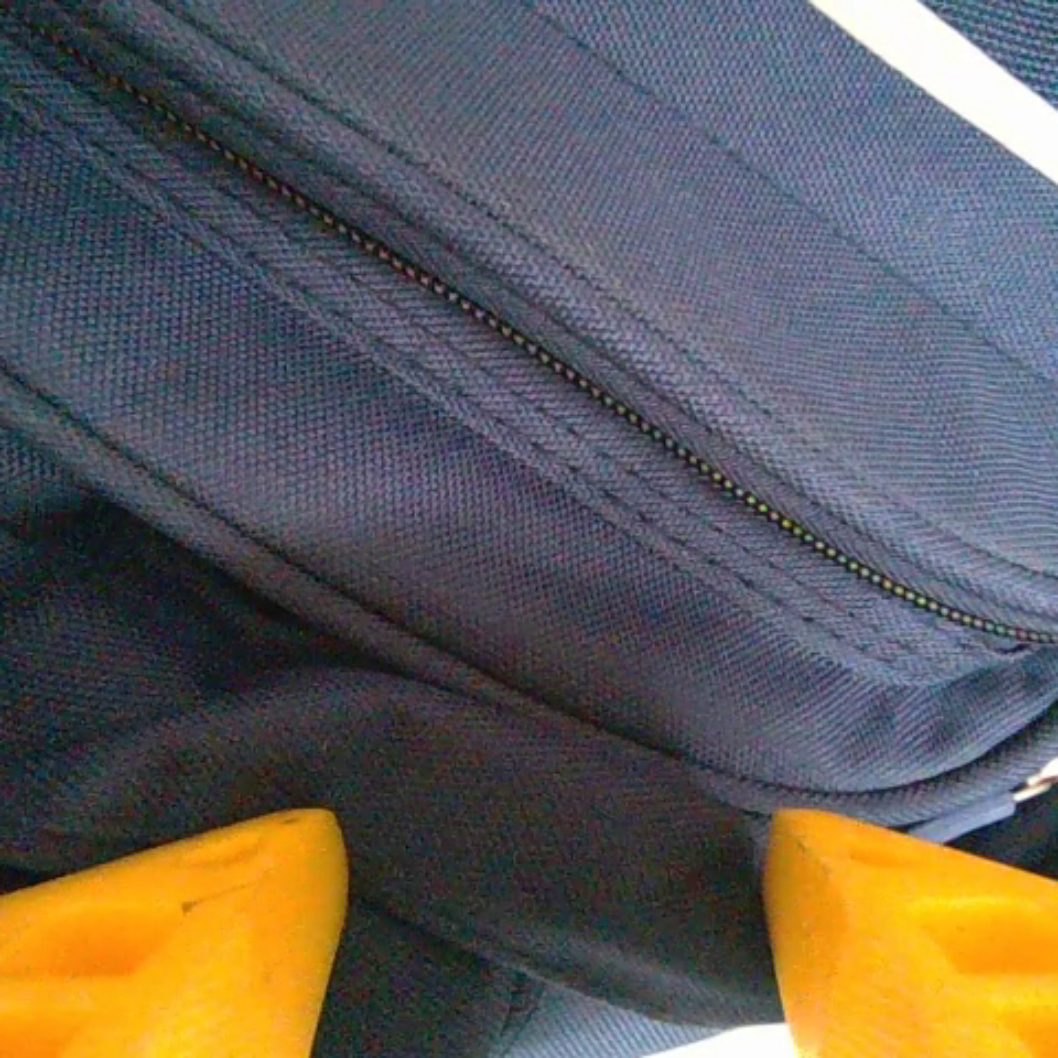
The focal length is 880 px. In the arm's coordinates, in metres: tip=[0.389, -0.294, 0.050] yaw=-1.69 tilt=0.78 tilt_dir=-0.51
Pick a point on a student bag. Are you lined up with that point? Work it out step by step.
Student bag: pixel (560, 664)
Spot straight below the gripper: (529, 847)
Error right in the picture ≈ 0.003 m
Error up in the picture ≈ 0.020 m
Picture right, in the arm's axes = (cos(yaw), sin(yaw)) = (cos(-1.69), sin(-1.69)) = (-0.119, -0.993)
Picture up, in the arm's axes = (-sin(yaw), cos(yaw)) = (0.993, -0.119)
Move = error right × picture right + error up × picture up = 0.003 × (-0.119, -0.993) + 0.020 × (0.993, -0.119) = (0.020, -0.005) m
Goal = tip + move = (0.389, -0.294) + (0.020, -0.005) = (0.409, -0.299) m
Distance to move = √(0.020² + (-0.005)²) = 0.021 m
Lined up (within 0.02 m)? 0.021 ≥ 0.02, so no
